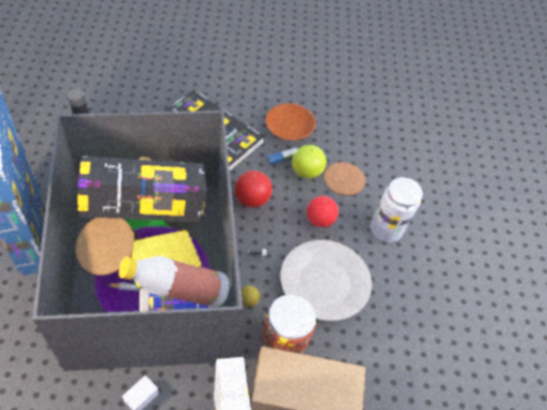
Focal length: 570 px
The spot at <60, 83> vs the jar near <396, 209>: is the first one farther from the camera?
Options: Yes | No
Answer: Yes
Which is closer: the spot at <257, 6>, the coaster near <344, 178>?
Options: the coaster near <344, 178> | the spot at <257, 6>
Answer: the coaster near <344, 178>
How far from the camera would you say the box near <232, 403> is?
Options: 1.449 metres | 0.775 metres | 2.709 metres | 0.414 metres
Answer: 0.775 metres
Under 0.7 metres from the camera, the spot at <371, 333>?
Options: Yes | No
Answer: No
